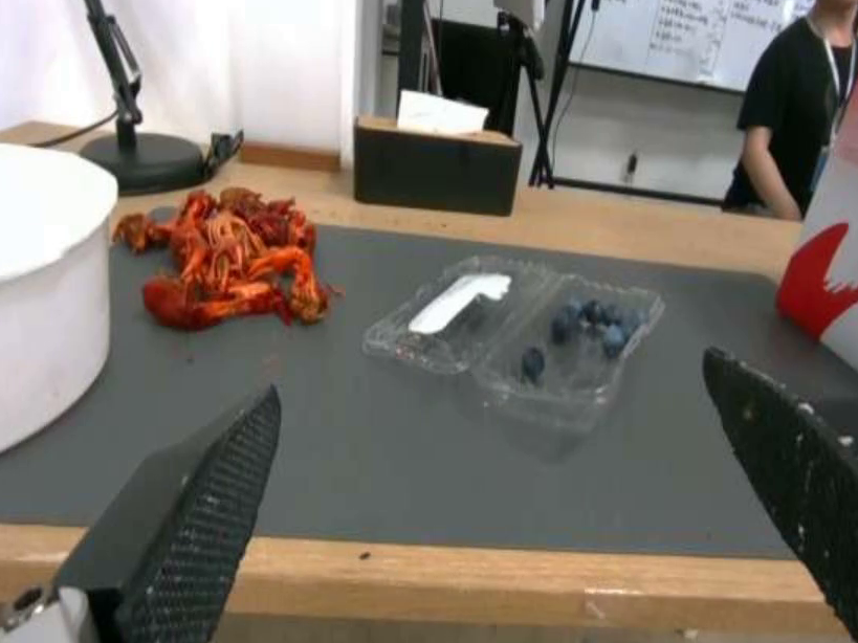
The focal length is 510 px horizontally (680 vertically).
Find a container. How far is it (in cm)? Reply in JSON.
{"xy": [46, 280], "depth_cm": 27.4}
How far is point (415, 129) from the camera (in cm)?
67.8
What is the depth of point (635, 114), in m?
2.907
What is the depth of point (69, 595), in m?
0.063
